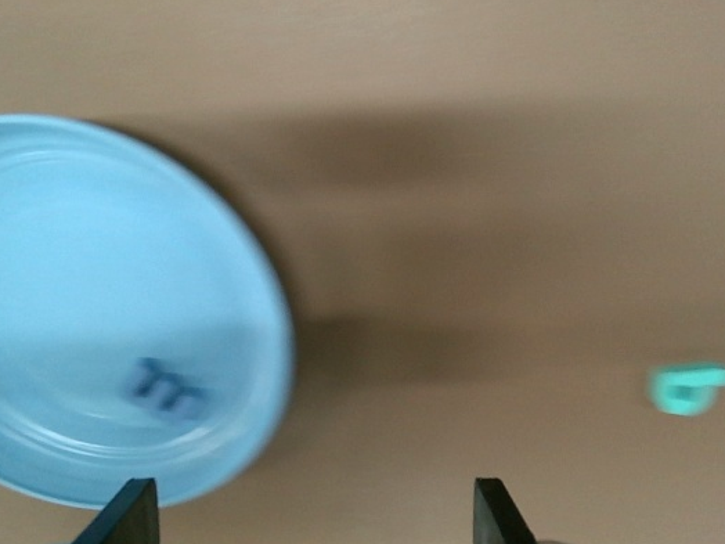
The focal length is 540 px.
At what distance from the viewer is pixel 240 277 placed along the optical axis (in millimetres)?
236

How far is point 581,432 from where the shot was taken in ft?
0.92

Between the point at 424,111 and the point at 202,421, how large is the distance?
0.601 ft

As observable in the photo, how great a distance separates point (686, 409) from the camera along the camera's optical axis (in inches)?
10.43

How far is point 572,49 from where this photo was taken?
213 mm

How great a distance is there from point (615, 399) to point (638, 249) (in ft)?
0.26

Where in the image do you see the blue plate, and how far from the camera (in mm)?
(29, 267), 245 mm

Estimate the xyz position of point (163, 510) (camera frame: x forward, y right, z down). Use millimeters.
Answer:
(304, -116, 138)

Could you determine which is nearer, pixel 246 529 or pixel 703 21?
pixel 703 21

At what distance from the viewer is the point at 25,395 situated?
268mm

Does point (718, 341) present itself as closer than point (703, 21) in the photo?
No

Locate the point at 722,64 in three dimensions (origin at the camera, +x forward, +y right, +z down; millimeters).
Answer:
(214, 142, -82)

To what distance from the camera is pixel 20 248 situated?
0.24 metres

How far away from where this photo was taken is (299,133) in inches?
8.90

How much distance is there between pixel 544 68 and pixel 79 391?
26.4cm

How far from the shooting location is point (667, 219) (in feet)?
0.78

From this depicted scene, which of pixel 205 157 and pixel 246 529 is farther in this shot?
pixel 246 529

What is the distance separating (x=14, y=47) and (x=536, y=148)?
21.8cm
